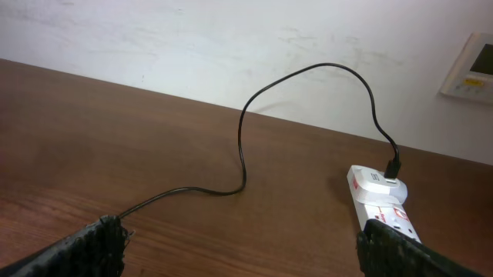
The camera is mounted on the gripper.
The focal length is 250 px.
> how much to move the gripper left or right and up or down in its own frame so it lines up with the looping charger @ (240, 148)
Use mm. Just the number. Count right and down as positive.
[-9, 145]
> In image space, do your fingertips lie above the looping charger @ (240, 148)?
no
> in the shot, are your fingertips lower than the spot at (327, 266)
no
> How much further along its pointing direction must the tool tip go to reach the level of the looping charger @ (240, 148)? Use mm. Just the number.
351
